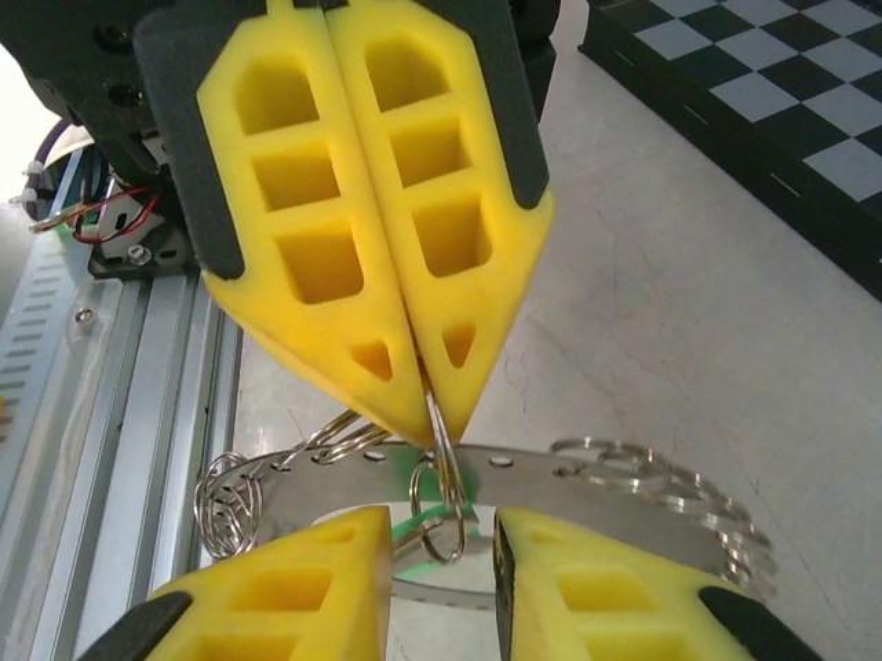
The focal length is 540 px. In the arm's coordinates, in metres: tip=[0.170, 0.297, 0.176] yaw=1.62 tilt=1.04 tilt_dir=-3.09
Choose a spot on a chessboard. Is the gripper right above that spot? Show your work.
Chessboard: pixel (769, 83)
Where the gripper would land: (446, 628)
Offset right in the image ≈ 0.219 m
Offset up in the image ≈ 0.313 m
Image right, in the arm's axes = (cos(yaw), sin(yaw)) = (cos(1.62), sin(1.62)) = (-0.049, 0.999)
Image up, in the arm's axes = (-sin(yaw), cos(yaw)) = (-0.999, -0.049)
Move = offset right × image right + offset up × image up = 0.219 × (-0.049, 0.999) + 0.313 × (-0.999, -0.049) = (-0.323, 0.203) m
New position = tip + move = (0.170, 0.297) + (-0.323, 0.203) = (-0.153, 0.500) m
Length of the move = √((-0.323)² + 0.203²) = 0.381 m
Lined up (within 0.02 m)? 0.381 ≥ 0.02, so no
